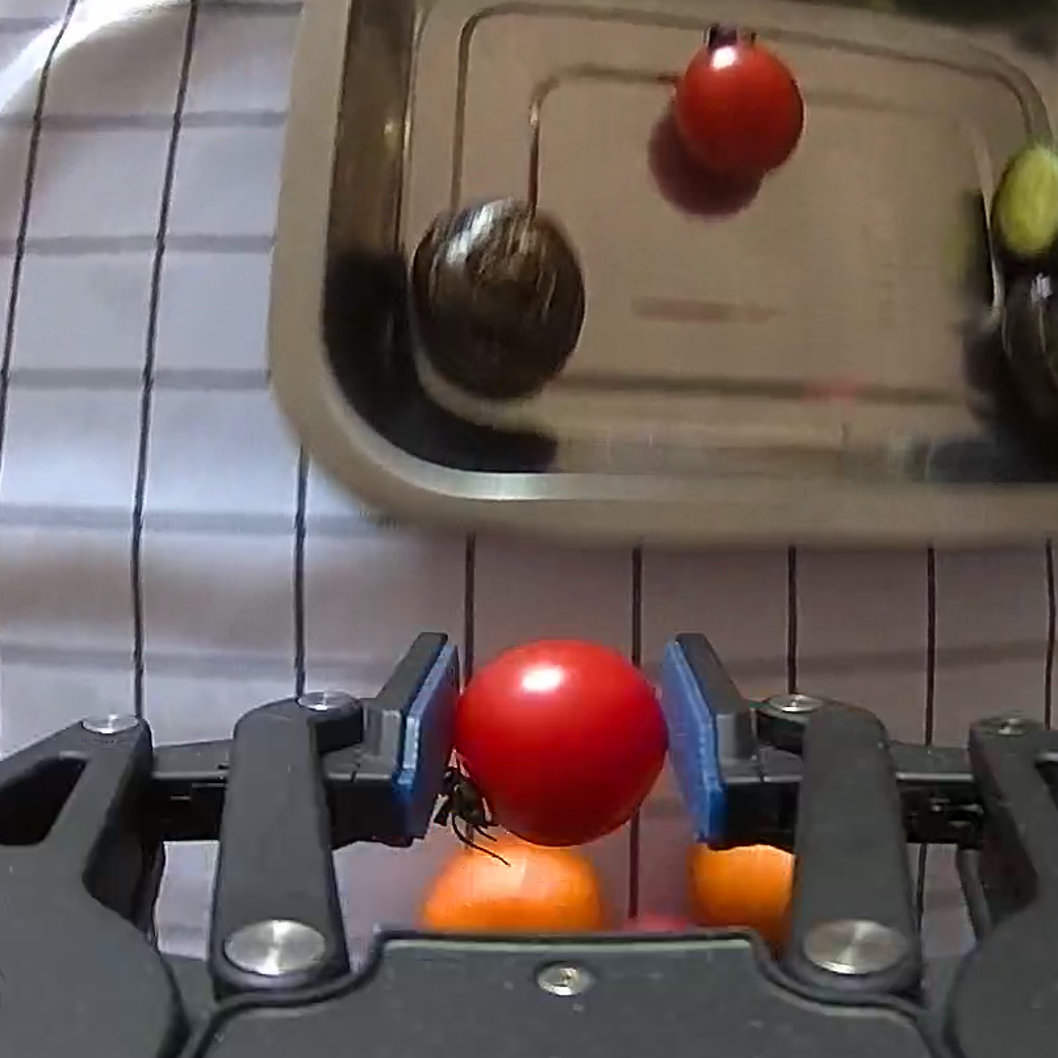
(1) If a report wrongly lists one of the stainless steel tray seen at [768, 376] or the tomato seen at [739, 109] as the larger, which one does it list?
A: the tomato B: the stainless steel tray
Solution: A
(2) Pushing the tomato seen at [739, 109] from its left side in the image, would it travel toward the middle or the edge of the photo?
A: the edge B: the middle
Solution: A
(3) If only a small patch of counter is free, is the stainless steel tray seen at [768, 376] the better one to put there rather than the tomato seen at [739, 109]?
A: no B: yes
Solution: A
(4) In a top-bottom mirrored copy of this photo, which side shows the tomato seen at [739, 109], left or right?
A: left B: right
Solution: B
